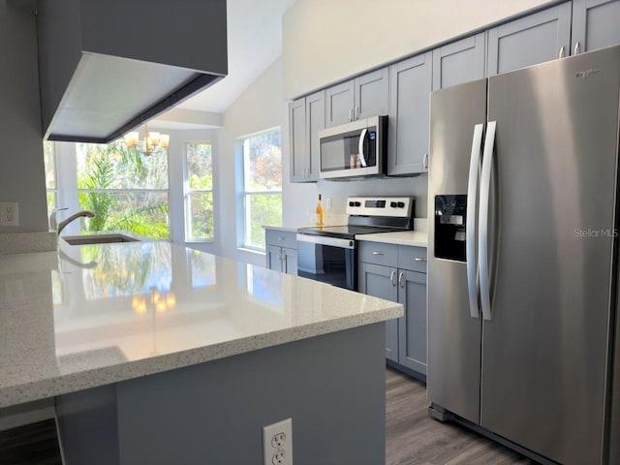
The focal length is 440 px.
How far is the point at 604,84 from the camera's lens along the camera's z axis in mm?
1586

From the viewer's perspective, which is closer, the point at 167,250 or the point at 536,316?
the point at 536,316

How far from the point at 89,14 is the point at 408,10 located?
8.08ft

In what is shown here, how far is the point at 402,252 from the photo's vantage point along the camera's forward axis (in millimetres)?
2746

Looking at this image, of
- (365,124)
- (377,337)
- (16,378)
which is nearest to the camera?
(16,378)

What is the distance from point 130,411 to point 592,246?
1.65m

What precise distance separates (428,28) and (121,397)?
2783 mm

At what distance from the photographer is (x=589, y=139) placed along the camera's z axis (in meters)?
1.64

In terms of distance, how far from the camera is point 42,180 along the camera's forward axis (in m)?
2.19

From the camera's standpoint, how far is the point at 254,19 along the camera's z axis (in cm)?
429

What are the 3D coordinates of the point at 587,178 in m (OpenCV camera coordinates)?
(1.04, -0.20, 1.65)

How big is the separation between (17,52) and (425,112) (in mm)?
2289

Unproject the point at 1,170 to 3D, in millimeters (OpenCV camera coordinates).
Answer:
(-1469, -297, 2096)

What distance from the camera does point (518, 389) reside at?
192cm

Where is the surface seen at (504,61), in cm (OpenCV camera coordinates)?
(106, -93, 239)

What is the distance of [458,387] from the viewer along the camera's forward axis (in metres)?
2.19

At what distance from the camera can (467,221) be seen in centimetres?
201

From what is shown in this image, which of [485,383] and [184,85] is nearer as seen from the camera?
[184,85]

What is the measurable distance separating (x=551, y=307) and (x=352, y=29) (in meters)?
2.58

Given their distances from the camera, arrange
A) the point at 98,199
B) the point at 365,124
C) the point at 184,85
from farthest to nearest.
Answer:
the point at 98,199 → the point at 365,124 → the point at 184,85

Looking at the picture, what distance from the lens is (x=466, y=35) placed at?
2.57m

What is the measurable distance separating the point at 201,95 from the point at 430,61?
3.85 meters

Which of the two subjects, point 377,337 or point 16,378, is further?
point 377,337
